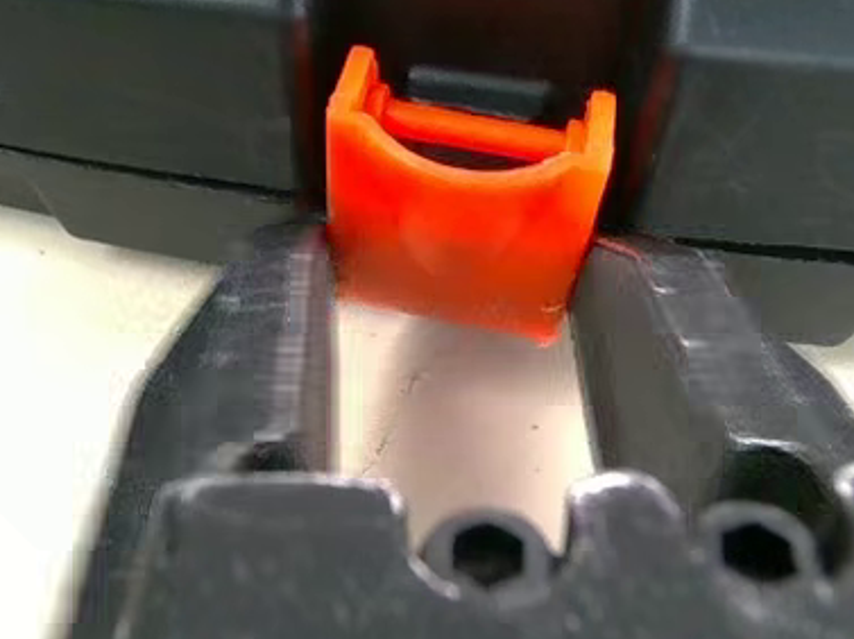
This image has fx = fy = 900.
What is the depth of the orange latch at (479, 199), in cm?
9.2
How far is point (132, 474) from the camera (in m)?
0.065
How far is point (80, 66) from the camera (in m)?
0.098
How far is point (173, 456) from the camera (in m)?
0.065
